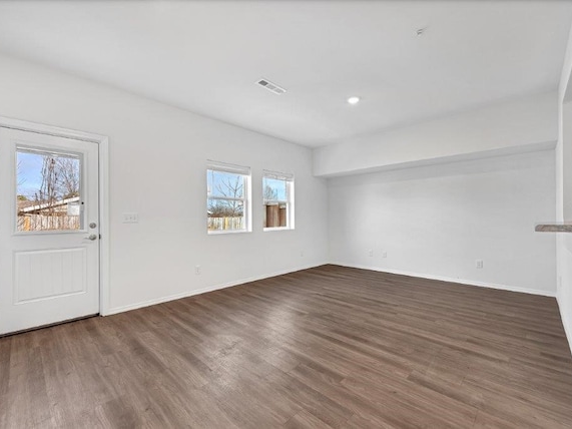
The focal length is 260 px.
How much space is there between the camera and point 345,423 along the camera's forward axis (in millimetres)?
1476

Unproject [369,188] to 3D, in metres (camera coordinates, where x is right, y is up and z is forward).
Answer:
(1.88, 0.58, 5.80)

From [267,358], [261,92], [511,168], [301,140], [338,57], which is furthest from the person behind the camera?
[301,140]

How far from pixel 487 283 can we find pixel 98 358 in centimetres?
537

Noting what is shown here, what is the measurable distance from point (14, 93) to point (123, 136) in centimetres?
99

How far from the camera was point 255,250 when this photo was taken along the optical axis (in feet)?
16.3

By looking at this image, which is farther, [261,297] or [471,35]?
[261,297]

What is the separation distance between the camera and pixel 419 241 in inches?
198

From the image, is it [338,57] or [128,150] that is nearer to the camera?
[338,57]

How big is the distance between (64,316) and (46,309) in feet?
0.63

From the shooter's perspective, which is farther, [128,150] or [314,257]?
[314,257]

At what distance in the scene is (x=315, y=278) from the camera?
16.6 ft

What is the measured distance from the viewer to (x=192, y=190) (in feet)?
13.3

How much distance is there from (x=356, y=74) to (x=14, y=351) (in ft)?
14.1

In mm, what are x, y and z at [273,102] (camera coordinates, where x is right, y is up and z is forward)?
(-166, 1584, 3669)

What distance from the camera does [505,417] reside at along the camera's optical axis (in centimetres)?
149

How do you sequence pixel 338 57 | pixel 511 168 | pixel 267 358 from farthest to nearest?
pixel 511 168 → pixel 338 57 → pixel 267 358

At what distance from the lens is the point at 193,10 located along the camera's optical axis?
2.02 m

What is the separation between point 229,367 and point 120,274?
6.96 ft

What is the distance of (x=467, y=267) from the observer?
4.48 metres

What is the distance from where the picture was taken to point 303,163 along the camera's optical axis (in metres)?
5.93

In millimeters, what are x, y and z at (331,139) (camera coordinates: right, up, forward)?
(954, 1569, 5416)

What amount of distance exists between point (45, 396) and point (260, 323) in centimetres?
177
